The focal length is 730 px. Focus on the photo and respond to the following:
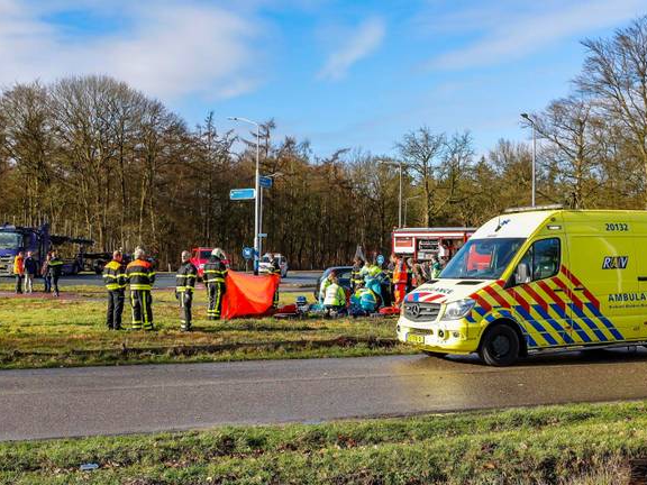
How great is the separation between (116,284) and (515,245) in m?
8.27

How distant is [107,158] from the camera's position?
49.6 metres

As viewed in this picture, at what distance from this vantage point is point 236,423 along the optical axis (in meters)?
7.55

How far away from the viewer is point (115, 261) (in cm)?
1595

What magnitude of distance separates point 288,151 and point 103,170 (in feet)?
56.9

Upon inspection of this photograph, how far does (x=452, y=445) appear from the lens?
617 cm

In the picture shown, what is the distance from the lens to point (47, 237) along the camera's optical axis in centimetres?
4336

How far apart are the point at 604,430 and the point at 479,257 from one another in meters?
5.59

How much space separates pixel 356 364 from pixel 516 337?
2559 millimetres

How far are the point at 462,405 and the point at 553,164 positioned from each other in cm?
4051

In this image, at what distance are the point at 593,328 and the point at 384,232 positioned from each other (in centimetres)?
5947

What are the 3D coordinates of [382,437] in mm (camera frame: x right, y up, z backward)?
(534, -1765, -6647)

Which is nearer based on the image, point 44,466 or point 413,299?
point 44,466

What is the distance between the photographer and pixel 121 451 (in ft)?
19.8

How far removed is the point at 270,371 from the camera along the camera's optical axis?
11168 millimetres

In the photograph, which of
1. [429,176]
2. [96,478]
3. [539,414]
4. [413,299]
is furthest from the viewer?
[429,176]

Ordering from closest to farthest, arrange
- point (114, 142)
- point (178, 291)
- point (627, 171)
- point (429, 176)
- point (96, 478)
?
point (96, 478) < point (178, 291) < point (627, 171) < point (114, 142) < point (429, 176)

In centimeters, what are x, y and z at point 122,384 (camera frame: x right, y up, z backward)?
(-268, -190, -981)

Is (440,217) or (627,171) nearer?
(627,171)

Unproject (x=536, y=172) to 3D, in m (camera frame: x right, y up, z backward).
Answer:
(14.26, 4.70, -49.19)

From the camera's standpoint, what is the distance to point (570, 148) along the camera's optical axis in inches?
1767

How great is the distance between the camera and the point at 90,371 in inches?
430

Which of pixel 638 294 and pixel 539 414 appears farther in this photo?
pixel 638 294
